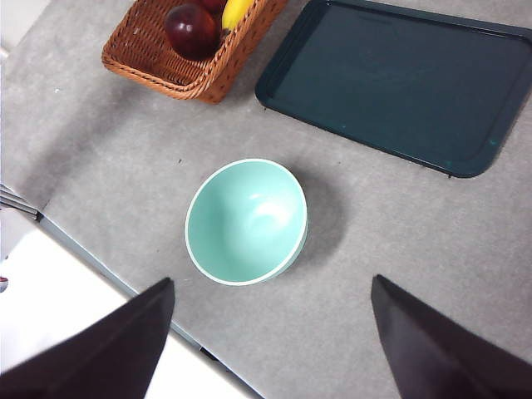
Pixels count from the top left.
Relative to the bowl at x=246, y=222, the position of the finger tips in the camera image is lower.
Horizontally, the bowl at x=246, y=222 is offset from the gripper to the left.
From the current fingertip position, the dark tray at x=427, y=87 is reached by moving 15 cm to the right, 4 cm up and 29 cm forward.
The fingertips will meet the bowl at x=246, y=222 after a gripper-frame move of 3 cm to the left, 10 cm down and 26 cm forward.
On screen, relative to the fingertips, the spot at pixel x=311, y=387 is lower.
